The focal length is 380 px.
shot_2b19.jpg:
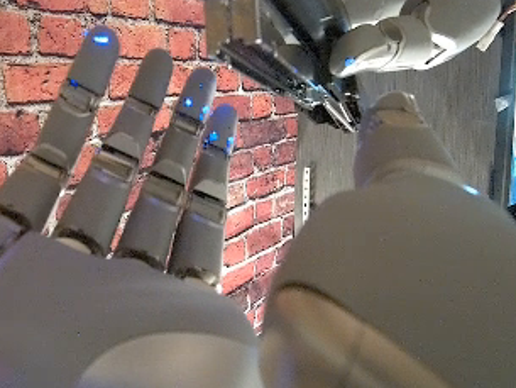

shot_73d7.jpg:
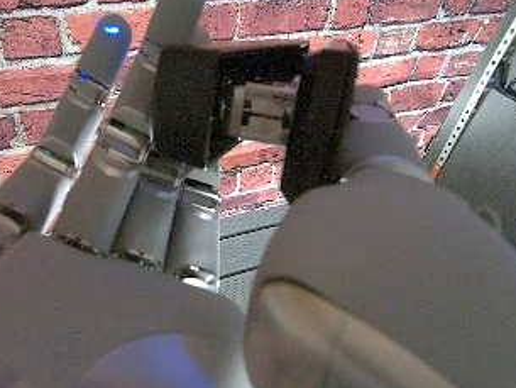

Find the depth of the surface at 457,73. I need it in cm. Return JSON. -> {"estimate_cm": 103.8}
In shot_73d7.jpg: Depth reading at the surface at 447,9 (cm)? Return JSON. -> {"estimate_cm": 88.6}
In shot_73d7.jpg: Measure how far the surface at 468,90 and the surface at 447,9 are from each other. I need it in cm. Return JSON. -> {"estimate_cm": 134.8}
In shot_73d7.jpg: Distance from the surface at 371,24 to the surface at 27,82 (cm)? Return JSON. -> {"estimate_cm": 65.0}
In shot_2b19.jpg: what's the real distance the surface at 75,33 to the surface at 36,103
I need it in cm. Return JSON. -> {"estimate_cm": 13.4}
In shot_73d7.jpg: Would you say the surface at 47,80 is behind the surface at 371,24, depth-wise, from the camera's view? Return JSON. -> {"estimate": false}
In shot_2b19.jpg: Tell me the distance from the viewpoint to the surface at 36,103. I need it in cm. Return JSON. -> {"estimate_cm": 52.3}
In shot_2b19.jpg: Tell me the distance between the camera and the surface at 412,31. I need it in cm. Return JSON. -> {"estimate_cm": 22.5}
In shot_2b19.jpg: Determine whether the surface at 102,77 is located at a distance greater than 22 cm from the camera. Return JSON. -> {"estimate": false}
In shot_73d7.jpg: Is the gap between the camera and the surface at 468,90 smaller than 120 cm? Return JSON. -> {"estimate": false}
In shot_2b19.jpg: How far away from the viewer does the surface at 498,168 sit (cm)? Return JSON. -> {"estimate_cm": 186.0}
